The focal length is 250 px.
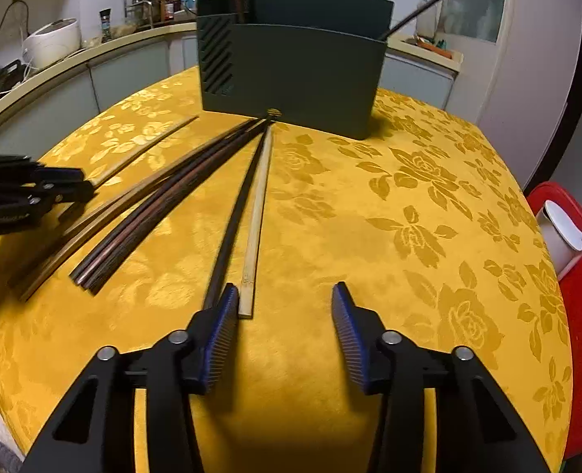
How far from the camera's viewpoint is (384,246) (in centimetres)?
16.2

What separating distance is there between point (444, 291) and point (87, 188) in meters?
0.287

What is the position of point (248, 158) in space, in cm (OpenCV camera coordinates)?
(-3.7, -6.9, 21.4)

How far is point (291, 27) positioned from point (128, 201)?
216 mm

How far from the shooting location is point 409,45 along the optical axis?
24.54 inches

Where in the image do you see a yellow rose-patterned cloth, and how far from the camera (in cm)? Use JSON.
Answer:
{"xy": [410, 204], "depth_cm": 19.3}

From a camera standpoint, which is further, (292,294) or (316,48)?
(316,48)

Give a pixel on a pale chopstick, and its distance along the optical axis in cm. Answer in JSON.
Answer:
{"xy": [256, 221], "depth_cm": 16.6}

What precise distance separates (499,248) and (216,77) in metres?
0.350

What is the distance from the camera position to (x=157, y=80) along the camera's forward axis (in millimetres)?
848

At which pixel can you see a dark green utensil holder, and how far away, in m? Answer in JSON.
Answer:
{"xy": [295, 65], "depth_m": 0.212}

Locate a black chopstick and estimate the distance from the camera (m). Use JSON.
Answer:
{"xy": [232, 226], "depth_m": 0.160}

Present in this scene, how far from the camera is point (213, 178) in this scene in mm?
192

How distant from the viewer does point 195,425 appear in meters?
0.085

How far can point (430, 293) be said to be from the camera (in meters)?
0.140

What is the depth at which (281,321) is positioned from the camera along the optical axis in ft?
0.408

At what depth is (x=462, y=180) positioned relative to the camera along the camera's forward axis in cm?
23.3

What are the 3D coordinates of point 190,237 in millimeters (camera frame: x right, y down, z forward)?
(-64, 1, 152)

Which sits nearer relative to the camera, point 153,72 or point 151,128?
point 151,128

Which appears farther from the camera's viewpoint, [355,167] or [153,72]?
[153,72]

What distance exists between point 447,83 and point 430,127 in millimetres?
643
